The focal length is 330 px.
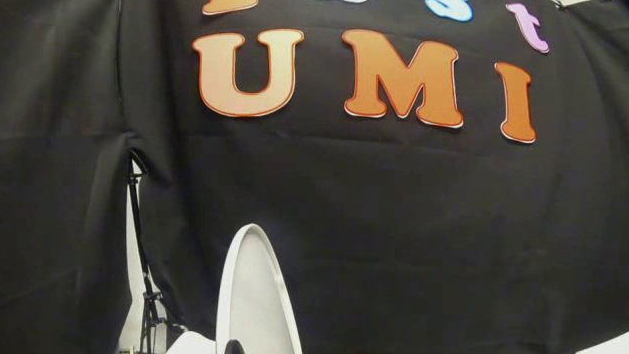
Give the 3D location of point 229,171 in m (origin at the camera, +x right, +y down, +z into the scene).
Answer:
(-0.294, -0.027, 1.124)

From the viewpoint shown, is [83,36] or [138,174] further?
[138,174]

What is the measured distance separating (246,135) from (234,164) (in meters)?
0.12

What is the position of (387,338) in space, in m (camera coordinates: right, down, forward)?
(0.319, 0.695, 1.119)

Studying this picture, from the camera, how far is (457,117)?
105.1cm

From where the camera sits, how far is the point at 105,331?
0.88 m

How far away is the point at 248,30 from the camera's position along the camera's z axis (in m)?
1.07

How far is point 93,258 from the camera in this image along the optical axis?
846 mm

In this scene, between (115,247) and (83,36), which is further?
(115,247)

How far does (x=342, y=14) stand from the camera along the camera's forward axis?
1.06m

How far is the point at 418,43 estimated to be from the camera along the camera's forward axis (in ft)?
3.45

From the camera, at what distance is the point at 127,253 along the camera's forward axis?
1092 mm

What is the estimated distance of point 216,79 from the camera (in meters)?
1.08

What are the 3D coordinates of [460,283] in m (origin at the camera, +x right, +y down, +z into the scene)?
(0.562, 0.411, 1.077)

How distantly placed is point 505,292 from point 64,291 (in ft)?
5.08

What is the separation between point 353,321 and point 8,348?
1152mm

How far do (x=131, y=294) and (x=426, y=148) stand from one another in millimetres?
1307

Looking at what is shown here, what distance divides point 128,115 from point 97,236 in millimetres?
527

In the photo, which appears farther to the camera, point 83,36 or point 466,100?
point 466,100

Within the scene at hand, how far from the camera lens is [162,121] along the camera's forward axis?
112.4 cm

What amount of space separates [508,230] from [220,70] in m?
1.21
